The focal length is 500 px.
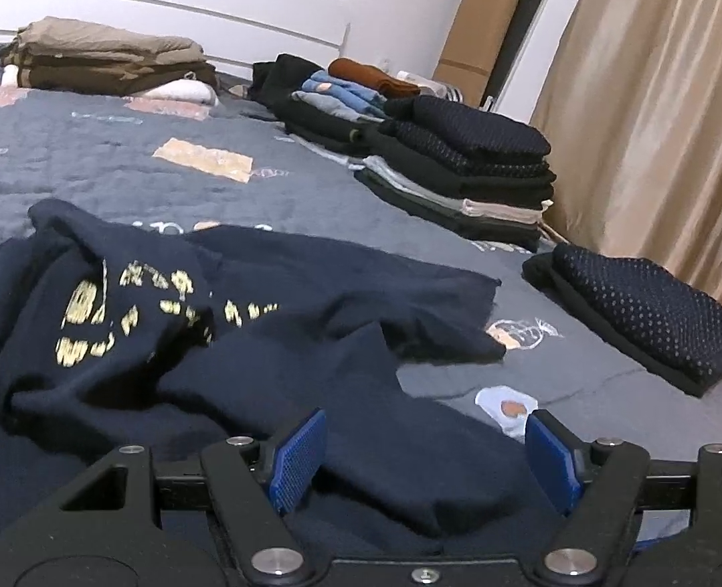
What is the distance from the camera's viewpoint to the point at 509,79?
1950 millimetres

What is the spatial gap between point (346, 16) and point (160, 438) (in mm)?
2011

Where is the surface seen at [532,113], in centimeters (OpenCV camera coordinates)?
(68.4, -73.8, 184.8)

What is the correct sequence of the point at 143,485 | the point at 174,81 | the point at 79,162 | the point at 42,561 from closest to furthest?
the point at 42,561 → the point at 143,485 → the point at 79,162 → the point at 174,81

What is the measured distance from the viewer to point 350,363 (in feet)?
1.151

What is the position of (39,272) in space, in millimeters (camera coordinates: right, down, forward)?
(-212, -13, 277)

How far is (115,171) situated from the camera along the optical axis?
0.694 meters

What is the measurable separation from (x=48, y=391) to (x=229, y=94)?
1.669m

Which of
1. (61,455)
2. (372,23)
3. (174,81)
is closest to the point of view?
(61,455)

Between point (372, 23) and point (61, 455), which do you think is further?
point (372, 23)

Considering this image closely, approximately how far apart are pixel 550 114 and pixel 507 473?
1811mm

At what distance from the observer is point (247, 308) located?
1.328 feet

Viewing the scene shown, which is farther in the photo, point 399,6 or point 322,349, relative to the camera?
point 399,6

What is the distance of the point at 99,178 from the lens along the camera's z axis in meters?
0.643

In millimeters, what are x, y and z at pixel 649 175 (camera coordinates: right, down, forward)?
(948, -398, 1424)

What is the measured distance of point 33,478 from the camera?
19.9 cm

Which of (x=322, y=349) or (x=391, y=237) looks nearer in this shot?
(x=322, y=349)

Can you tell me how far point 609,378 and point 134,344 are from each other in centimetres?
49.6

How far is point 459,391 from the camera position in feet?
1.418

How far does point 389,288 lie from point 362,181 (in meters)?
0.635

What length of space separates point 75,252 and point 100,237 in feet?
0.072

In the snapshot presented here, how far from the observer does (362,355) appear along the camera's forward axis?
0.365m

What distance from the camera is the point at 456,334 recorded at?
0.473 m
